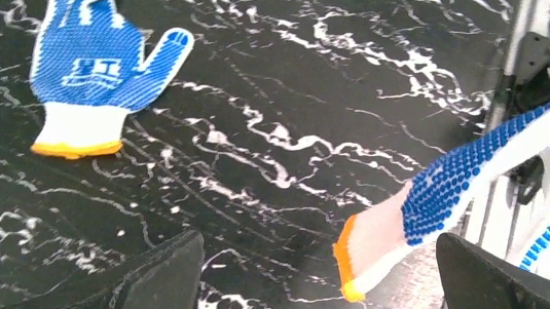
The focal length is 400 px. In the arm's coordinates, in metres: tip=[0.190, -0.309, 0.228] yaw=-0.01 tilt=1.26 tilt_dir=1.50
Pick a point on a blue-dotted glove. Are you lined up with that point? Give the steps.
Blue-dotted glove: pixel (93, 77)
Where the gripper would land, going straight down: (280, 305)
Error right in the picture: about -0.190 m
Error up in the picture: about 0.206 m
Picture right, in the arm's axes = (cos(yaw), sin(yaw)) = (cos(-0.01), sin(-0.01)) = (1.000, -0.010)
Picture up, in the arm's axes = (-sin(yaw), cos(yaw)) = (0.010, 1.000)
Move = error right * picture right + error up * picture up = -0.190 * (1.000, -0.010) + 0.206 * (0.010, 1.000) = (-0.188, 0.208) m
New position = tip + move = (0.190, -0.309) + (-0.188, 0.208) = (0.002, -0.101) m
Length of the move = sqrt((-0.188)^2 + 0.208^2) = 0.280 m
Lined up (within 0.02 m)? 0.280 >= 0.02, so no
